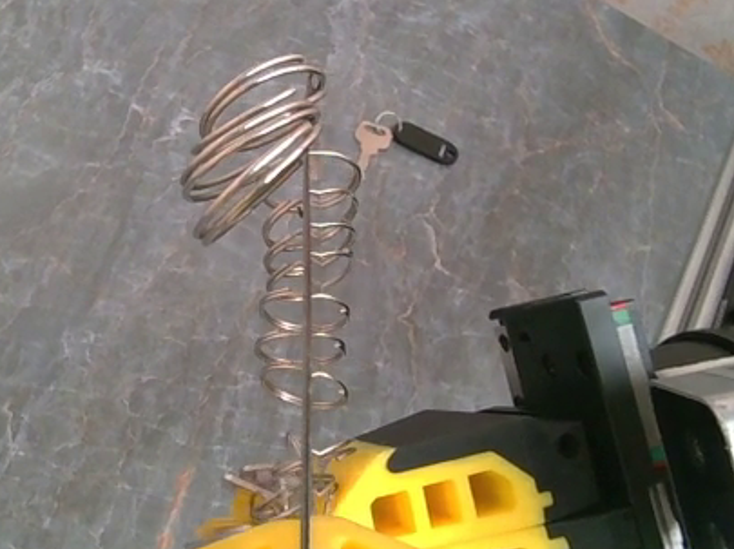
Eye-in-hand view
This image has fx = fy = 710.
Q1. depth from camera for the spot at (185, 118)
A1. 46.1 cm

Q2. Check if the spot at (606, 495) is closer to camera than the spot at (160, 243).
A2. yes

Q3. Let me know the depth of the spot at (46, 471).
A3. 33.4 cm

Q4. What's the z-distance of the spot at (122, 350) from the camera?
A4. 37.5 cm

